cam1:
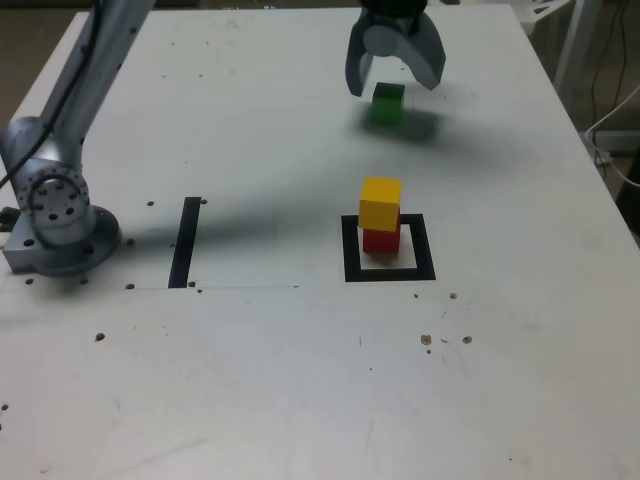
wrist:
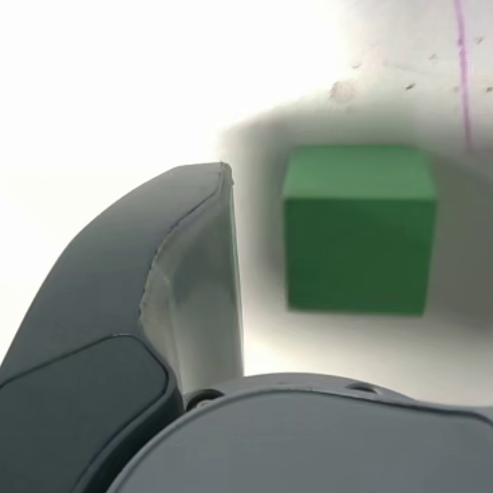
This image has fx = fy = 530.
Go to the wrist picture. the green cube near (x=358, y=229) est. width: 4.0 cm.
